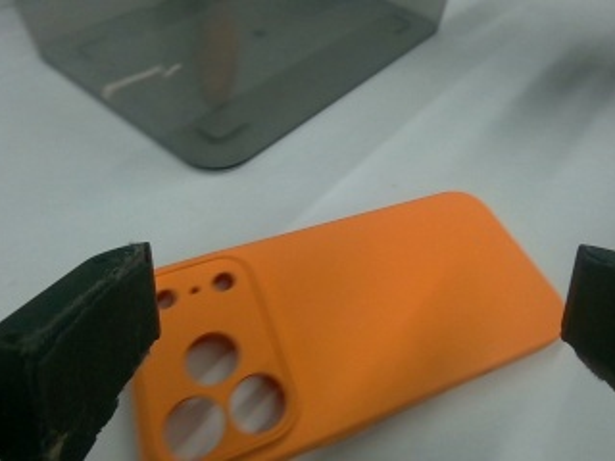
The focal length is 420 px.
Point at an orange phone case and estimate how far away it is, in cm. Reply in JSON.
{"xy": [371, 306], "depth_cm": 15.1}
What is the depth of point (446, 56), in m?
0.284
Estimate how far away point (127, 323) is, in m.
0.078
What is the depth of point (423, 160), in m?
0.219
